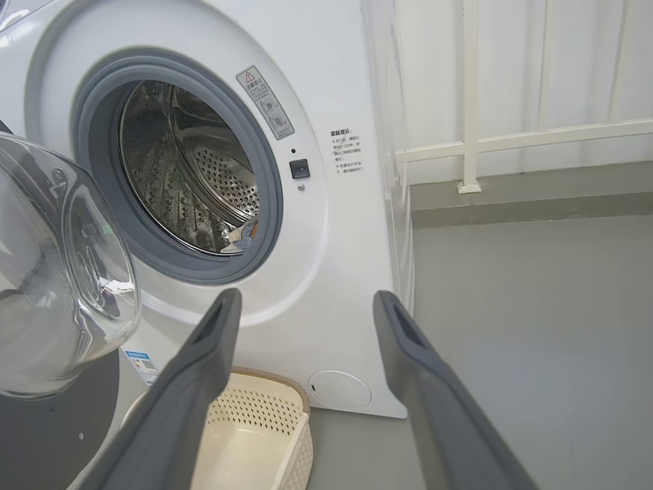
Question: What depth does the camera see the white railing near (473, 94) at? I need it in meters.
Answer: 0.950m.

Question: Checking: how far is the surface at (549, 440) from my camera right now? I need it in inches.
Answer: 19.4in.

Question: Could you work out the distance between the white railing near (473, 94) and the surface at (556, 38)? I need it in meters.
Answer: 0.234m.

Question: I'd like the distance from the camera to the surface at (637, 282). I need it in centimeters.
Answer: 75.3cm.

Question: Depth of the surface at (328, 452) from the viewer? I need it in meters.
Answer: 0.524m.

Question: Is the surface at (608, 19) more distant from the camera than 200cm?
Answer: No.

